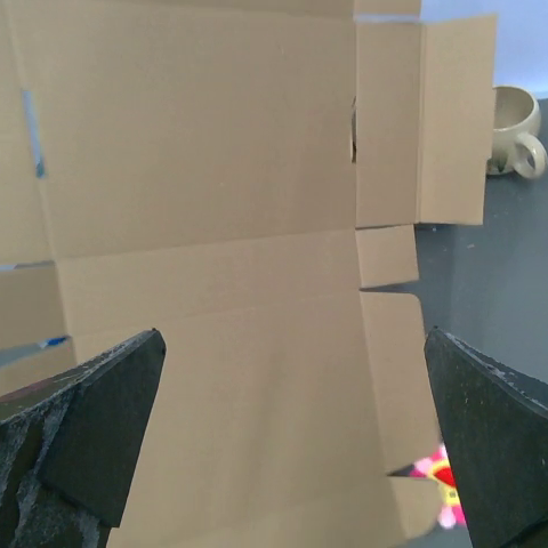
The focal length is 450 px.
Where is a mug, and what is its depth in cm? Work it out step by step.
Position in the image: (518, 151)
Edge pixels: (516, 171), (524, 89)
Size in pixels = √((524 - 516)² + (171 - 89)²) = 82 px
True size ≈ 9.9 cm
Depth = focal length × true size / size in pixels = 450 × 9.9 / 82 = 54.3 cm
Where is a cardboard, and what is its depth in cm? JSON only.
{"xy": [202, 208], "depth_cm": 36.7}
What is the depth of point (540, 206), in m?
0.554
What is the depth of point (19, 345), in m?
0.321
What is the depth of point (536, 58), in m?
0.624
